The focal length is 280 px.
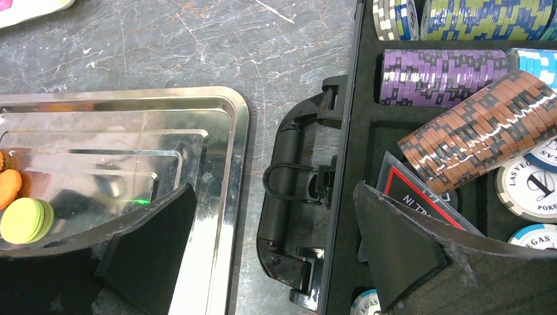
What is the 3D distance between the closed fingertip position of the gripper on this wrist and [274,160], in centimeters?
8.2

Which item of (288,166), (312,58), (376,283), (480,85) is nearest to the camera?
(376,283)

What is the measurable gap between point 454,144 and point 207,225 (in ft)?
0.634

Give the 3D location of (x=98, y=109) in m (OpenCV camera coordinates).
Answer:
(-0.196, -0.054, 0.309)

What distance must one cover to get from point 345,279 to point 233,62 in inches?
8.93

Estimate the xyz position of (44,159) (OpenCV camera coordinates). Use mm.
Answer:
(-254, 1, 307)

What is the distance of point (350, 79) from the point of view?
0.650 ft

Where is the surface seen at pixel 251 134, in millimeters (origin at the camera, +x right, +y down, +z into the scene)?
(-23, -22, 261)

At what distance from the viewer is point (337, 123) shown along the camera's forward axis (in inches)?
7.81

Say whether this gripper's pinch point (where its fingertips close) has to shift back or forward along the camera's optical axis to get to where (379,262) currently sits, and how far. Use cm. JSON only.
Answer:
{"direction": "back", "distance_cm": 3.5}

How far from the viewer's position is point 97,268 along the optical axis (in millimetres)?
67

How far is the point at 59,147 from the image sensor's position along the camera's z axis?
0.307m

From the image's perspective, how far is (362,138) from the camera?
0.186 meters

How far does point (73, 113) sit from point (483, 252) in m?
0.383

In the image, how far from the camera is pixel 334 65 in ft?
0.866

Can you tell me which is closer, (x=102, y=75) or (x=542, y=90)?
(x=542, y=90)

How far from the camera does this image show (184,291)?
23.3cm

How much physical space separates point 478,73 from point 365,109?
0.217 ft

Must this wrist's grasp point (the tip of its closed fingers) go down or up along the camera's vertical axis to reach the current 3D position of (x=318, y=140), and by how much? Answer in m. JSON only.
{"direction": "up", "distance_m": 0.033}

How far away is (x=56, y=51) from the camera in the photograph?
13.97 inches

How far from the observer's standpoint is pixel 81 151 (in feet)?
0.982

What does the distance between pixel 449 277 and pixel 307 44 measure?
252mm

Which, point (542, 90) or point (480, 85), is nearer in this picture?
point (542, 90)

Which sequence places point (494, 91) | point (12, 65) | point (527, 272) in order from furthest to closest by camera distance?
point (12, 65) → point (494, 91) → point (527, 272)

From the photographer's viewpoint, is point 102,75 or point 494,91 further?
point 102,75

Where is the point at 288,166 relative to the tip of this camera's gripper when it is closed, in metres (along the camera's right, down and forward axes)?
(0.011, -0.011, 0.071)

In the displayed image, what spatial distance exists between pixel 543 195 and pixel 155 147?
0.965 feet
